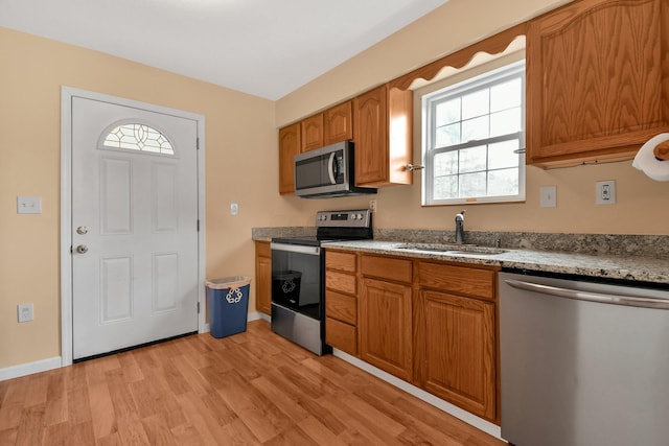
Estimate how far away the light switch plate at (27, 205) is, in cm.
223.1
